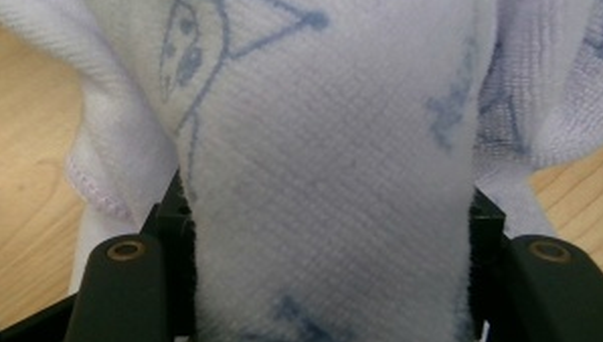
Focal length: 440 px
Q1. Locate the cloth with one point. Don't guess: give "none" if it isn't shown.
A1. x=322, y=81

